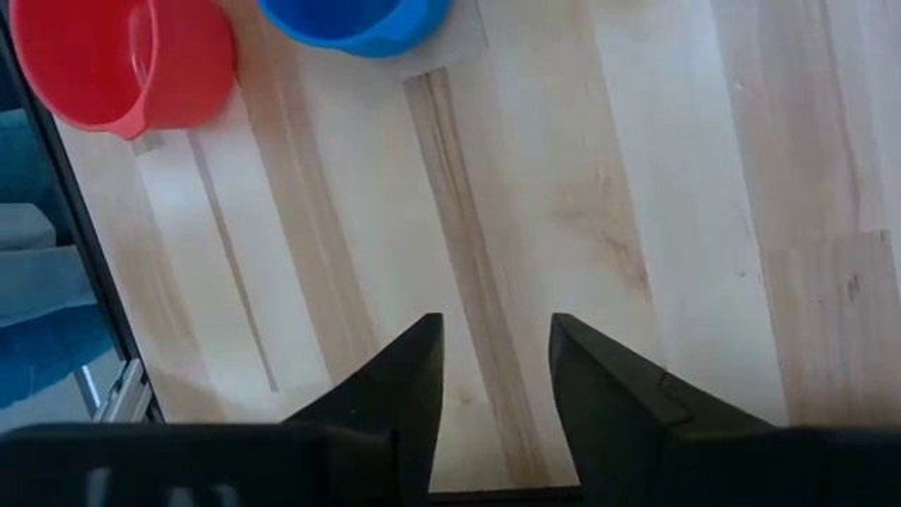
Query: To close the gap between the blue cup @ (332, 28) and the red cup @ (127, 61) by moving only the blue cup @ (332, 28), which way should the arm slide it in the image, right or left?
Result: left
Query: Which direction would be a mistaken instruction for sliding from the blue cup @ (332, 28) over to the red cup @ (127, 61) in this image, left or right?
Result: right
